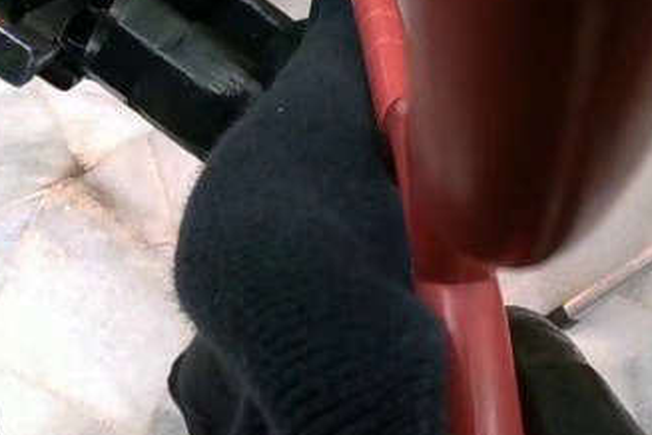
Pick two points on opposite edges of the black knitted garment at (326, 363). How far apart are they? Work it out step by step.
True span ≈ 1.7 cm
Opposite edges: (246, 386), (441, 331)
Span in pixels = √((441 − 246)² + (386 − 331)²) = 203 px
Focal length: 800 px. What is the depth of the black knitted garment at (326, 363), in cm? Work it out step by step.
Distance = focal length × true span ÷ span in pixels = 800 × 1.7 ÷ 203 = 6.7 cm
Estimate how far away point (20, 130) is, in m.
1.05
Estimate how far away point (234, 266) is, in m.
0.07
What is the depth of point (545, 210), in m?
0.08
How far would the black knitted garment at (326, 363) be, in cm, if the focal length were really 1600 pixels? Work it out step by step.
Distance = focal length × true span ÷ span in pixels = 1600 × 1.7 ÷ 203 = 13.4 cm
